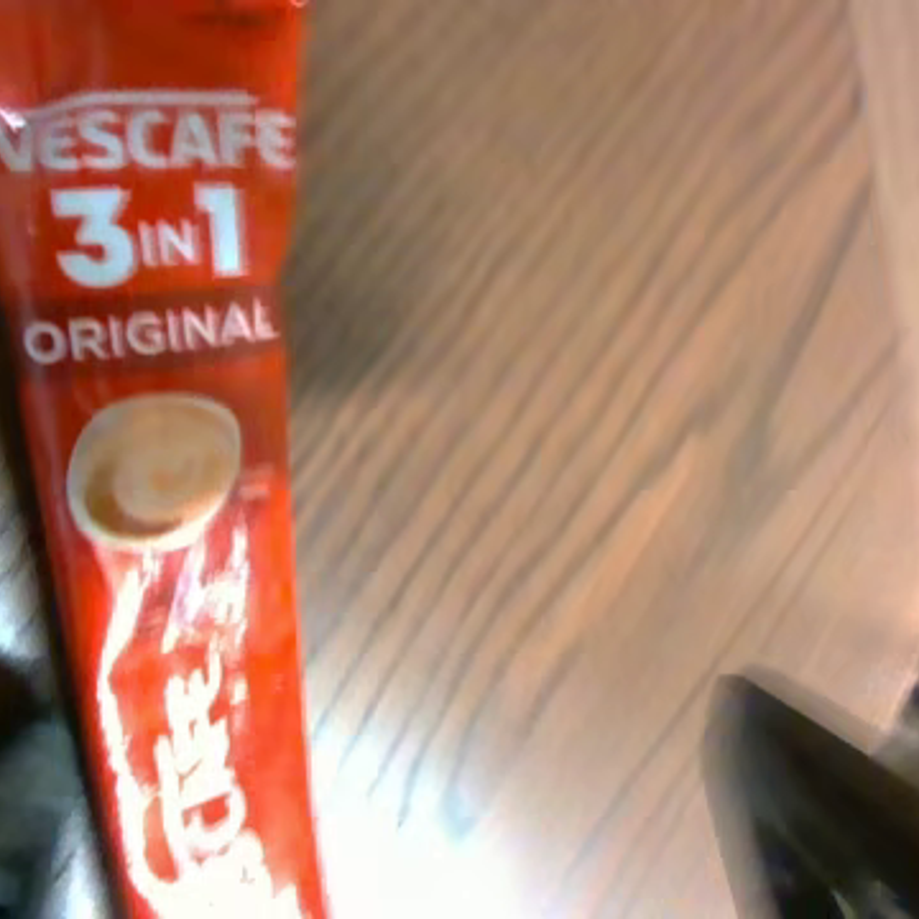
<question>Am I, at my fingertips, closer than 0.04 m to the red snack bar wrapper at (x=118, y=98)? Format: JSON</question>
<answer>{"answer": false}</answer>
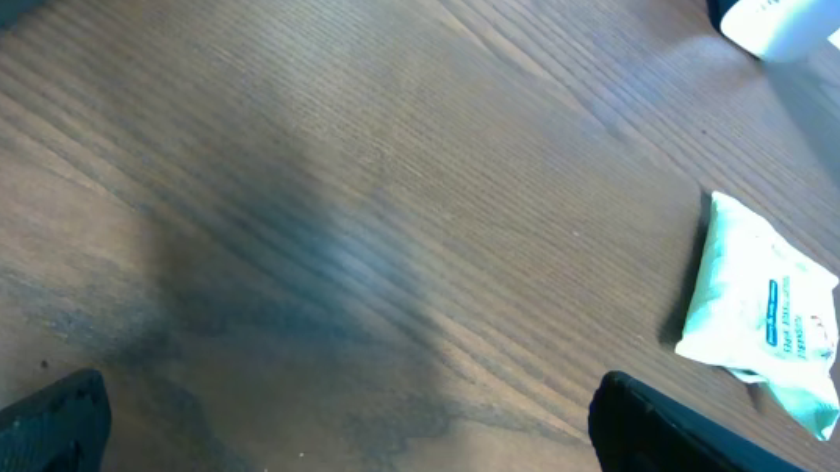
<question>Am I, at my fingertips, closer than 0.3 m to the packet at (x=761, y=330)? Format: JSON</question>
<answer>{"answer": true}</answer>
